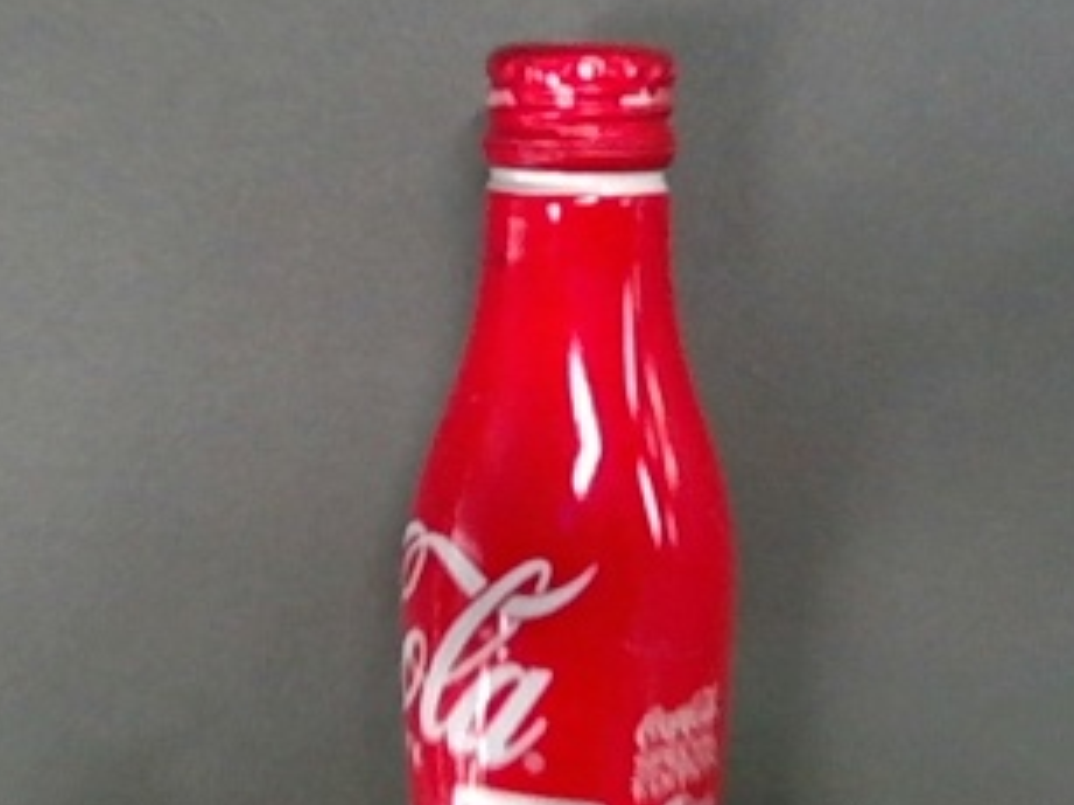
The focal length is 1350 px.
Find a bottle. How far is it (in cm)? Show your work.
Position in the image: (564, 568)
Edges: (404, 631), (729, 631)
Size in pixels = 729 - 404 = 325 px
Physical size ~ 4.6 cm
Depth = focal length * physical size / size in pixels = 1350 * 4.6 / 325 = 19.1 cm
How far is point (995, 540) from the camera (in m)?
0.23
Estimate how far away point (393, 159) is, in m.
0.22
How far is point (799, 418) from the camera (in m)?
0.23
